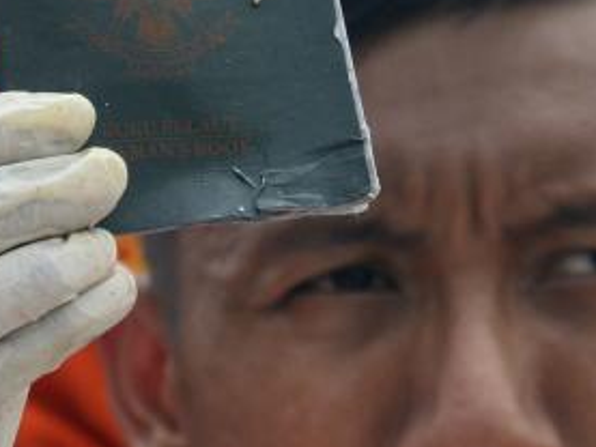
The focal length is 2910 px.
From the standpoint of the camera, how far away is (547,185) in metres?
2.59

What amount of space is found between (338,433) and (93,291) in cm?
41

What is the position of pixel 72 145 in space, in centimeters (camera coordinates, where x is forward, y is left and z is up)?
(222, 17, 6)

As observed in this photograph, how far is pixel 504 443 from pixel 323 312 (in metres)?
0.24

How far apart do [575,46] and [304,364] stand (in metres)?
0.39

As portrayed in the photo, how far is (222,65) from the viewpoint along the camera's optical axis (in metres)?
2.27

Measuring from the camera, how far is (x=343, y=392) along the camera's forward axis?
8.48 ft

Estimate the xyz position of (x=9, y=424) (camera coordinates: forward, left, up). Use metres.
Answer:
(2.31, 0.23, -0.16)

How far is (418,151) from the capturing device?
8.50ft

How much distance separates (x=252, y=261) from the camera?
267cm

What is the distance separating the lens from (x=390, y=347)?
8.45 ft

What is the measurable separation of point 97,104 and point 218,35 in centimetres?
11

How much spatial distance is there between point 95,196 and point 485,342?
46cm

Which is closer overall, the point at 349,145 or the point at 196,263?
the point at 349,145

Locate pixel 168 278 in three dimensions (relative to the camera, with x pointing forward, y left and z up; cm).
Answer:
(284, 13, -5)

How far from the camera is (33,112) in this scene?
2196 mm

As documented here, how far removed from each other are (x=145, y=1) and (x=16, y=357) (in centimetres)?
30

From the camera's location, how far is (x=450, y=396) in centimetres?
249

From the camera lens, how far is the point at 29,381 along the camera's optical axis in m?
2.26
